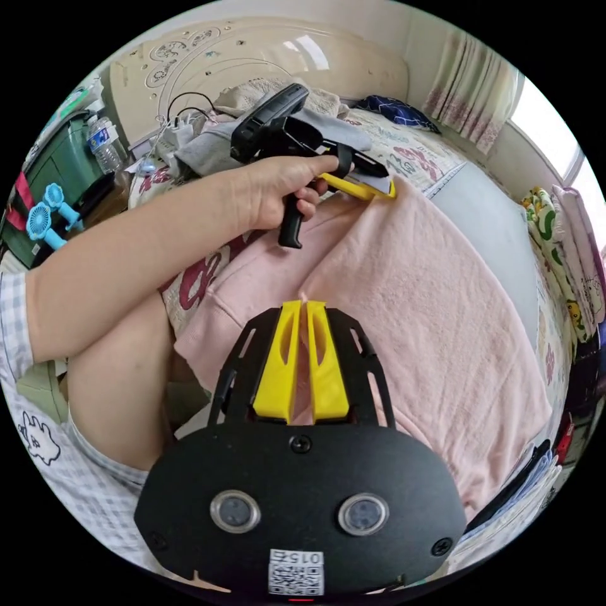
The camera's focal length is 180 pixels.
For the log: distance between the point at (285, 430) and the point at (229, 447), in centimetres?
~1.9 centimetres
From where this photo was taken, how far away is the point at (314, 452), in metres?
Estimated at 0.042 metres.
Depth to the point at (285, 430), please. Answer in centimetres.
Close to 4.8 centimetres.
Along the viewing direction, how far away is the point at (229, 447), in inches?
Somewhere near 1.7 inches.
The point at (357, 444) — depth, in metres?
Looks like 0.043 metres.
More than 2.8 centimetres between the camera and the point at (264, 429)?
Yes.
